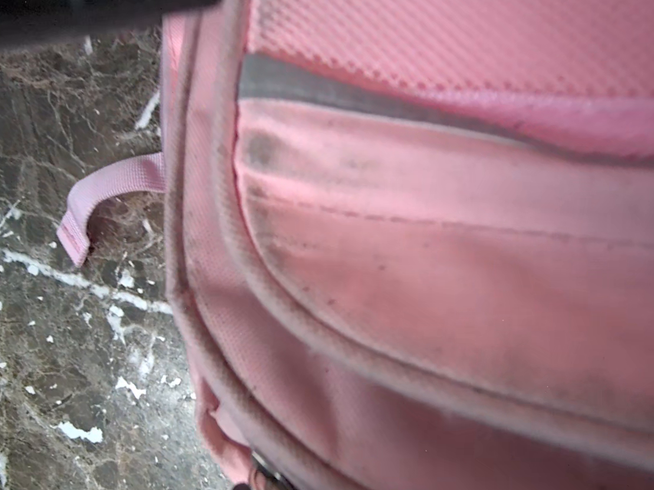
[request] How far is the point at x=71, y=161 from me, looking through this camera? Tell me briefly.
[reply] Around 219 mm.
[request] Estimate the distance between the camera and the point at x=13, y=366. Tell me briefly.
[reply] The depth is 217 mm.
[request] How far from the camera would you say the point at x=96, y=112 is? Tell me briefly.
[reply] Maybe 219 mm.
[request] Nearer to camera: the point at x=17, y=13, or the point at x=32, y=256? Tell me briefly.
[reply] The point at x=17, y=13 is nearer the lens.
